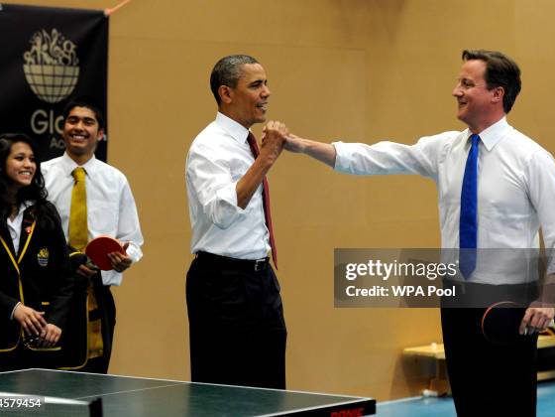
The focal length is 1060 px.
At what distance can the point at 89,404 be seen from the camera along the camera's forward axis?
9.92ft

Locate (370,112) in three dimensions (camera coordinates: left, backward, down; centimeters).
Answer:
(-70, -802, -72)

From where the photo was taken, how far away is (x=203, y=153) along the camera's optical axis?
4.75 m

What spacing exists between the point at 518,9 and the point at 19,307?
218 inches

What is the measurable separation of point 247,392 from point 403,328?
4849mm

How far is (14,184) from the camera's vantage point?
5.34 metres

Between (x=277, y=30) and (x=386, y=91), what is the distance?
1.11m

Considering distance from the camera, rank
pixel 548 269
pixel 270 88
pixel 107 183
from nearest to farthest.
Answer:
pixel 548 269 < pixel 107 183 < pixel 270 88

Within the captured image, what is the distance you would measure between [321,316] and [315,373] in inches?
16.7

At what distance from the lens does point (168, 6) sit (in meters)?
6.87

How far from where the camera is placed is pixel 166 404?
11.4 feet

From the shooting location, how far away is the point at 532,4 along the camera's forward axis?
360 inches

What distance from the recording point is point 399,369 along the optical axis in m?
8.39

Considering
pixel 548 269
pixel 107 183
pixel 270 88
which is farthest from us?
pixel 270 88

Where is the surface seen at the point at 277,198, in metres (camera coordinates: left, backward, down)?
(0.00, -7.53, -0.07)

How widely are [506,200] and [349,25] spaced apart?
141 inches

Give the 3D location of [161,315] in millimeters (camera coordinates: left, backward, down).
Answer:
(764, -6955, 699)

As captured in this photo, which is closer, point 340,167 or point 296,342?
point 340,167

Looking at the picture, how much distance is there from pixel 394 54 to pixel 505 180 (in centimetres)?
369

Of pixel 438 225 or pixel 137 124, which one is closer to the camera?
pixel 137 124

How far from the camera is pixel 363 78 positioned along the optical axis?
7.98 m

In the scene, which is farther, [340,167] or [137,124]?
[137,124]

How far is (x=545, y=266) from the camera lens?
15.1ft
